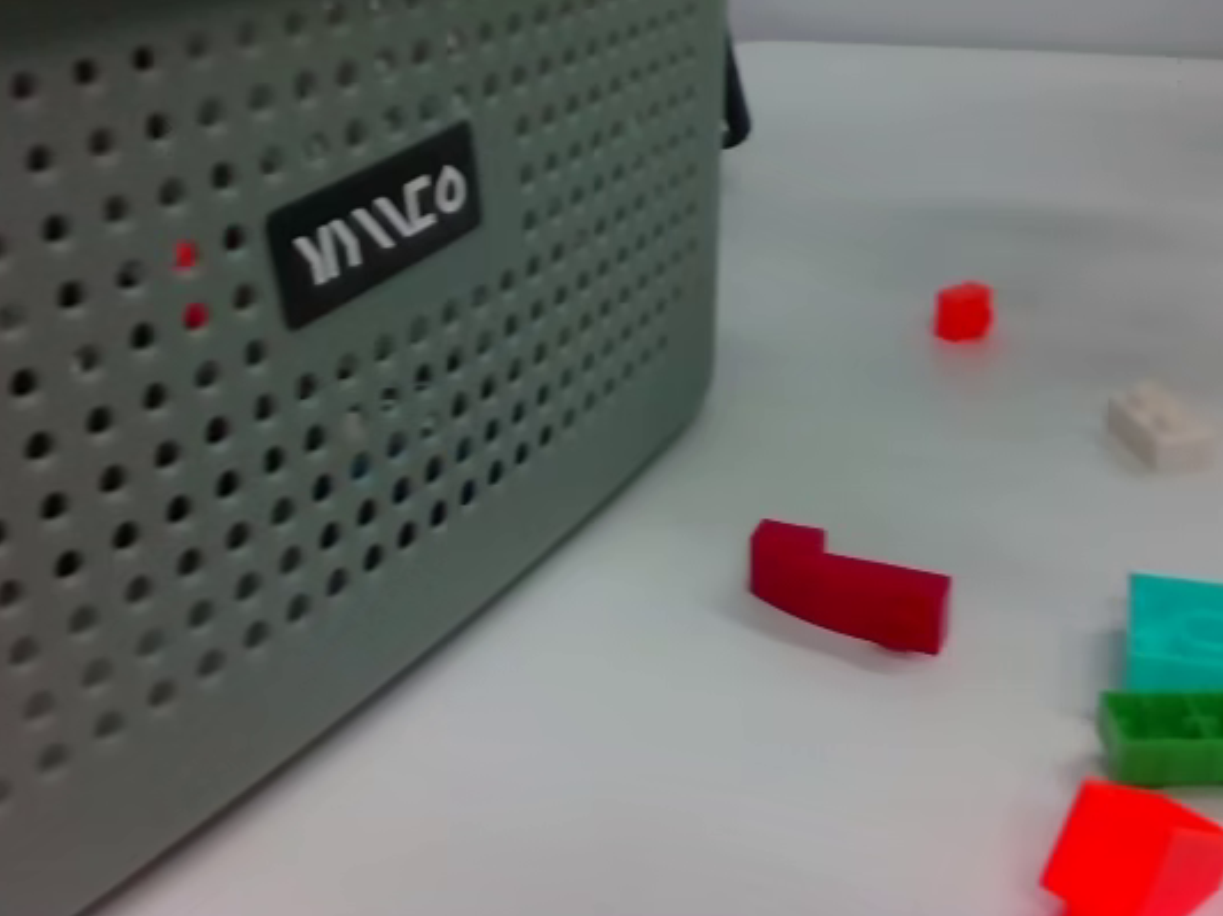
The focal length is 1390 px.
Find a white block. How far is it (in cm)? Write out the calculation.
Pixel: (1162, 423)
Edges: (1113, 394), (1202, 465)
Size in the image = √((1202 − 1113)² + (465 − 394)²) = 114 px
Real size ≈ 3.3 cm
Distance from the camera = focal length × real size ÷ size in the image = 1390 × 3.3 ÷ 114 = 40.2 cm
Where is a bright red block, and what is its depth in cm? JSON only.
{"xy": [1136, 862], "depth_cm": 22.3}
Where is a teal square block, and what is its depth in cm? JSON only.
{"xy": [1212, 637], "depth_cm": 28.7}
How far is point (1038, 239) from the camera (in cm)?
55.2
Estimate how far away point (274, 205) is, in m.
0.236
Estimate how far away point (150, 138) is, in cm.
21.4
